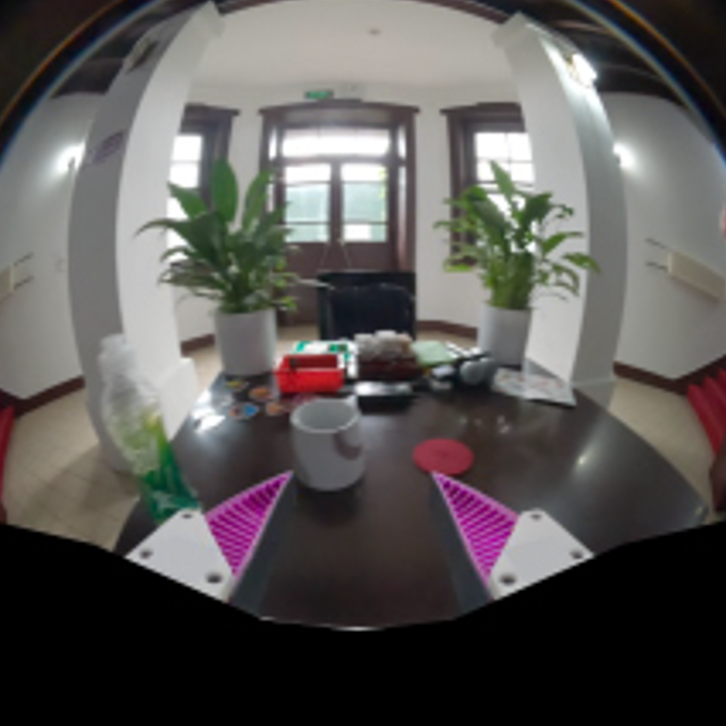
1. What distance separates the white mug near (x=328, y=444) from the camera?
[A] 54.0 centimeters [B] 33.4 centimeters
[B] 33.4 centimeters
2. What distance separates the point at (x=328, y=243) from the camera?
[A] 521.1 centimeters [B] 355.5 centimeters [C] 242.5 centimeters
[B] 355.5 centimeters
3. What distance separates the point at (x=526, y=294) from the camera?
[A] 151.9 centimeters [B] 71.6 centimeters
[B] 71.6 centimeters
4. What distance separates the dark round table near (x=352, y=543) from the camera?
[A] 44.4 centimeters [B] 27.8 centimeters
[B] 27.8 centimeters
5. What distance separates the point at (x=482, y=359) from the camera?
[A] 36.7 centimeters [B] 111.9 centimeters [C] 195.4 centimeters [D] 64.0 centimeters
[D] 64.0 centimeters
